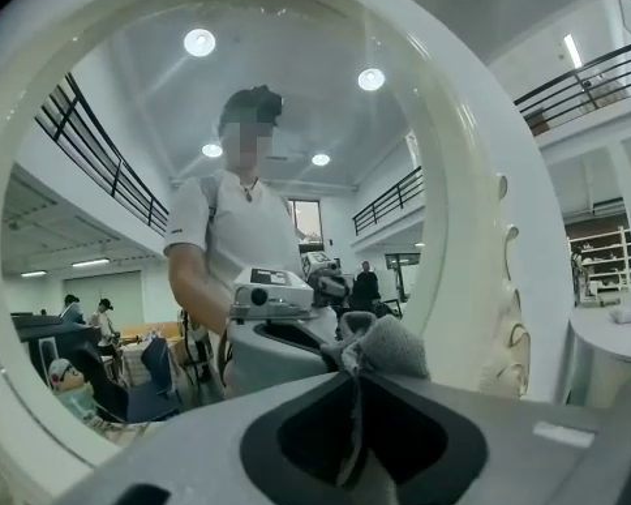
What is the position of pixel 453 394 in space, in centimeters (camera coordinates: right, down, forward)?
(5.4, 5.7, 5.5)

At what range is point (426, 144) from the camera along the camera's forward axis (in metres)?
0.19

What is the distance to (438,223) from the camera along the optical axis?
166mm

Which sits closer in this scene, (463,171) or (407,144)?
(463,171)

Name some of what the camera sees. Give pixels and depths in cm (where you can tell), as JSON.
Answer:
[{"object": "cloth", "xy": [390, 345], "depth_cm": 9.4}, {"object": "mirror", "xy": [124, 272]}]

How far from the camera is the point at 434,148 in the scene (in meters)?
0.18

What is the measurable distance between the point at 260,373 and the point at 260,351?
0.02 metres

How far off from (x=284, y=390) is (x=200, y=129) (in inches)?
212.20

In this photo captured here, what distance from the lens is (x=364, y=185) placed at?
624.8cm

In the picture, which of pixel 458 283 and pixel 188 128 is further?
pixel 188 128

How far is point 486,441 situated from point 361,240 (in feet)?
20.79

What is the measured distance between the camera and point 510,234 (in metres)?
0.15

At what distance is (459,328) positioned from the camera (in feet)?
0.38

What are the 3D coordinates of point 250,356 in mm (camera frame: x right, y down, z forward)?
(-51, 77, 135)

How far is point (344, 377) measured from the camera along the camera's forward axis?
0.09 metres

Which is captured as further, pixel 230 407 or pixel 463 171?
pixel 463 171

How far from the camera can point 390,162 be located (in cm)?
506.0

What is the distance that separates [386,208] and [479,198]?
5530 millimetres
